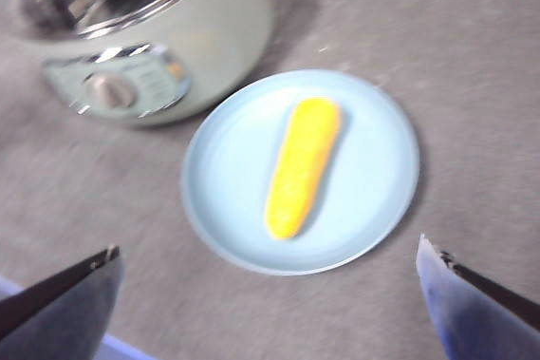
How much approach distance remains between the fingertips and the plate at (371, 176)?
Approx. 21.9 cm.
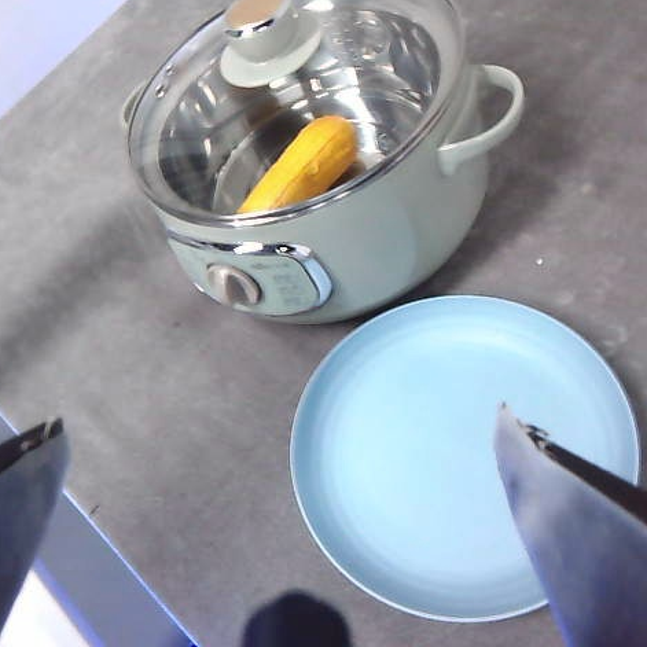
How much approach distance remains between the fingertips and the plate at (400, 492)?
Approx. 19.9 cm.
